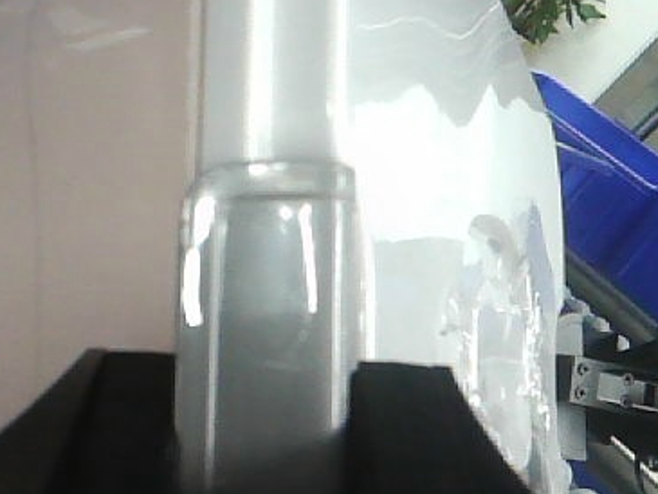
Operator: Which is nearest the camera out of point (109,446) and point (146,289)?
Robot: point (109,446)
Operator: camera to point (191,383) distance pls
In centimetres, please. Just the number.
Robot: 9.9
Operator: distance camera point (206,276)
In centimetres, please. Just the number.
Robot: 9.9
Operator: What's the distance to point (282,139) from the camera position? In centimetres, please. Just the number.
Robot: 11.4
Operator: dist point (191,383) to point (388,480)? In centimetres, please. Just the number.
Robot: 2.4
Operator: What depth would a depth sensor at the camera report for point (388,480)? In centimetres, please. Just the number.
Robot: 8.8
Operator: Estimate depth: point (210,419). In centimetres, please. Just the number.
Robot: 9.8
